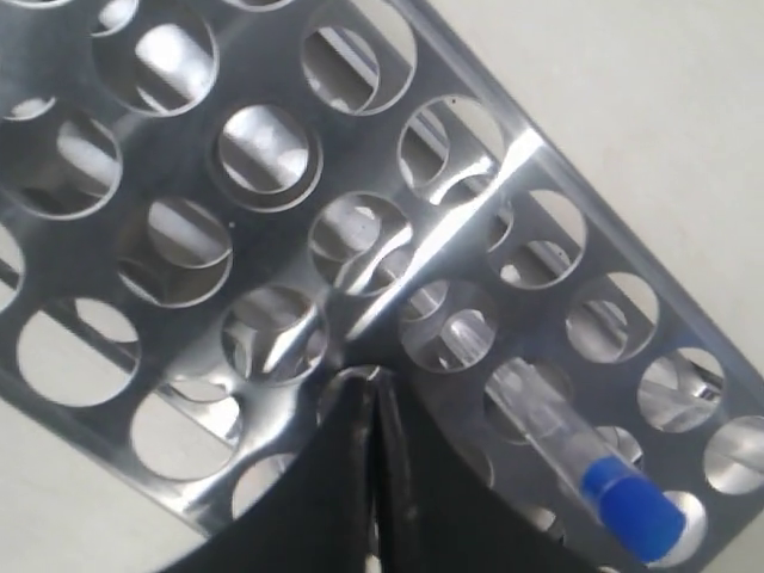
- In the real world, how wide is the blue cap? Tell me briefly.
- Around 11 millimeters, I'd say.
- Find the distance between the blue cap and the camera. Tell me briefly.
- 103 millimeters, roughly.
